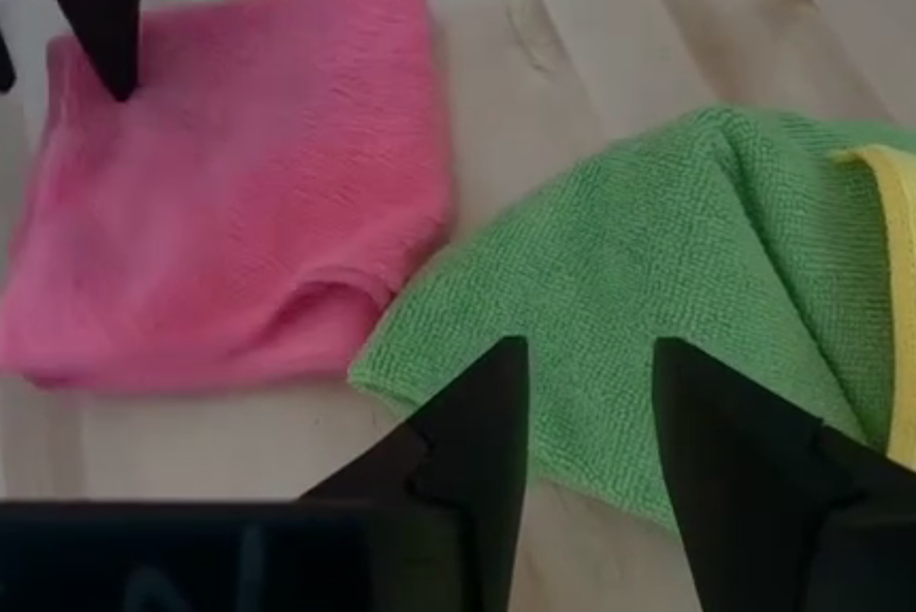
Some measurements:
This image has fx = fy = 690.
1. To turn away from the green microfiber cloth at <701, 239>, should the wrist camera pan right or left?
Left.
2. If arms enter from the left and right edges of the photo and the nearer arm always does the grasp, should the left arm take the pink towel at <233, 224>?
Yes.
